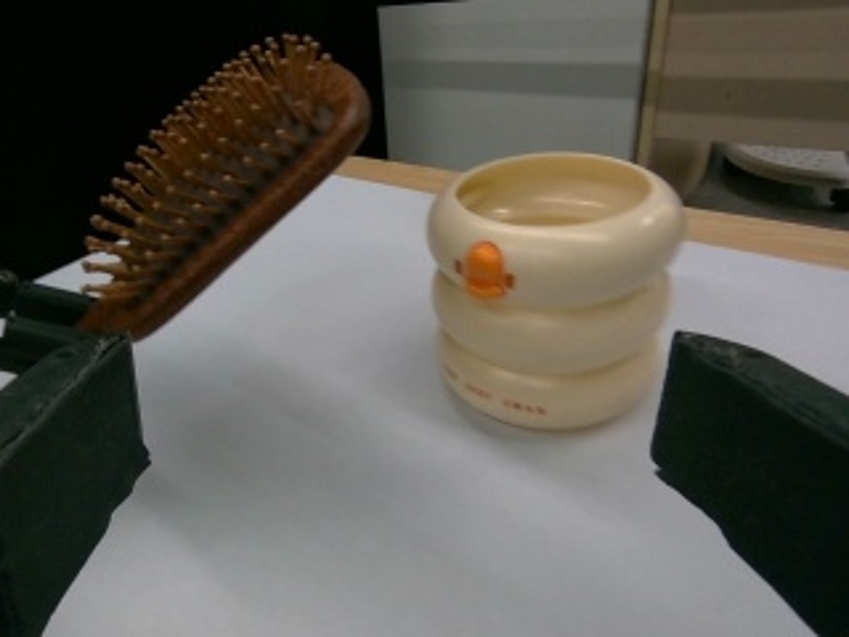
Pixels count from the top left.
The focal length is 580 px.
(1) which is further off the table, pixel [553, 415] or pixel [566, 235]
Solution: pixel [566, 235]
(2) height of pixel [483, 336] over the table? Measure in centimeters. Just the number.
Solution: 5.2
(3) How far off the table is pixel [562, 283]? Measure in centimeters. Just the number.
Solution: 8.1
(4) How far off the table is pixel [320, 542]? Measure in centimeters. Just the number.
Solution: 0.0
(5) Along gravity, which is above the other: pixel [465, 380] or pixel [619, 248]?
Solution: pixel [619, 248]
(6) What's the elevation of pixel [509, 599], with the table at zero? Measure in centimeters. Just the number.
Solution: 0.0
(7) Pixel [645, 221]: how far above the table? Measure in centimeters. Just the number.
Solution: 9.5
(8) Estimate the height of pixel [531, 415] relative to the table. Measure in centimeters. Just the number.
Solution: 1.7
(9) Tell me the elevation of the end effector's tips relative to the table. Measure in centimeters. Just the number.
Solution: 12.9
